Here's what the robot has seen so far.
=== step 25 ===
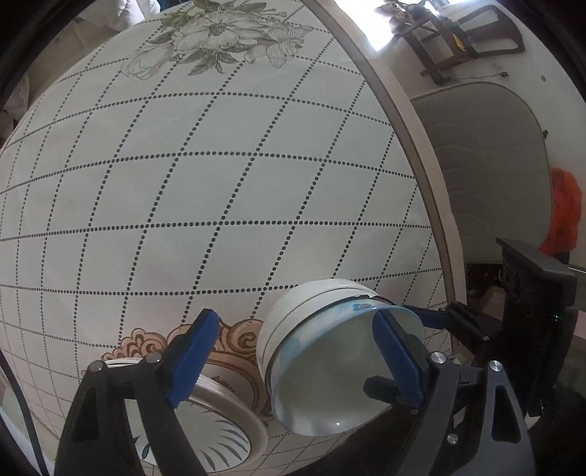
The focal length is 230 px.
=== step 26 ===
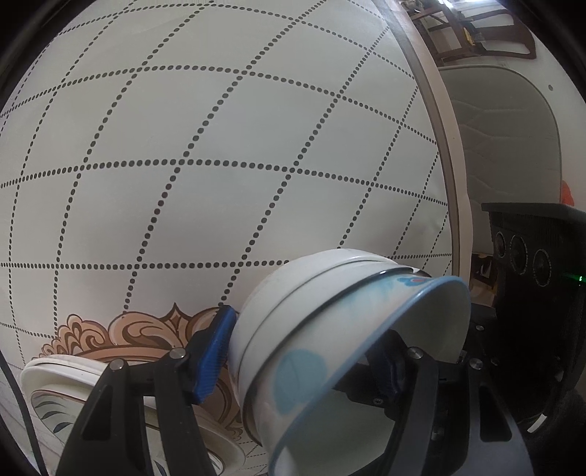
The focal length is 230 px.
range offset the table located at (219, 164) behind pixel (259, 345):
1.0 inches.
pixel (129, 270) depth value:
4.0 inches.
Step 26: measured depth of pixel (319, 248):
5.8 inches.
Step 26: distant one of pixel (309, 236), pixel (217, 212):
Pixel (309, 236).
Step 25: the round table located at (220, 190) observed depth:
6.6 inches.
